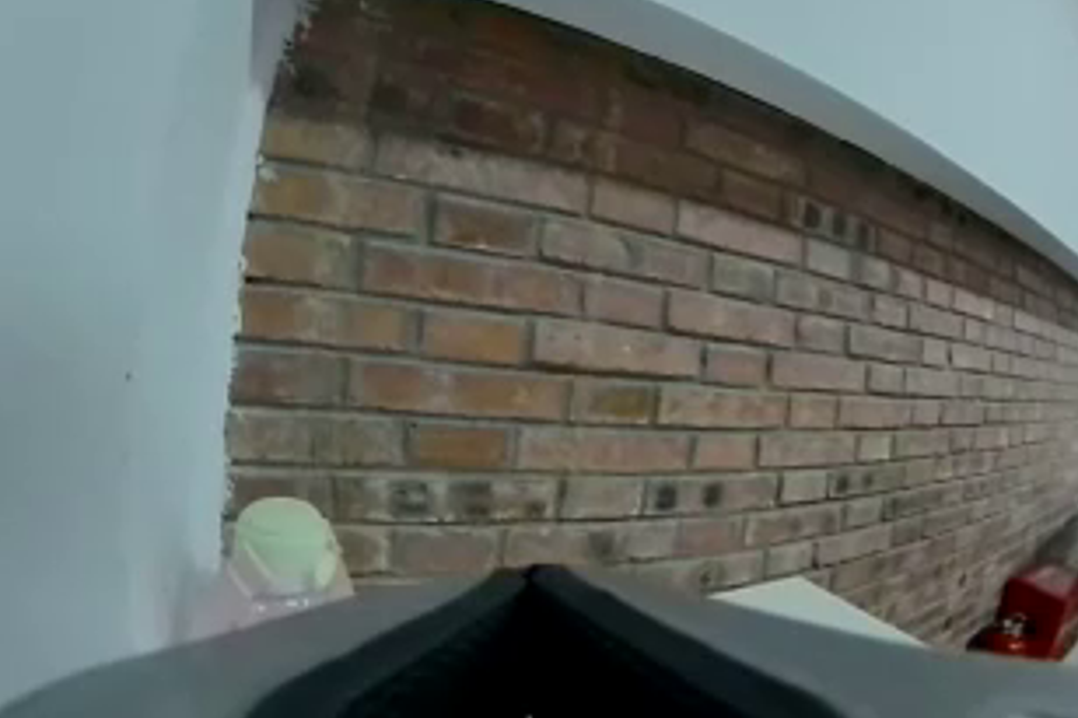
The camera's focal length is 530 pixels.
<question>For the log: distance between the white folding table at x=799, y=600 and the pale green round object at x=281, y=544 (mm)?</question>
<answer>Around 700mm, point to point.</answer>
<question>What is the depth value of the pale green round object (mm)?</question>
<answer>Approximately 335mm.</answer>
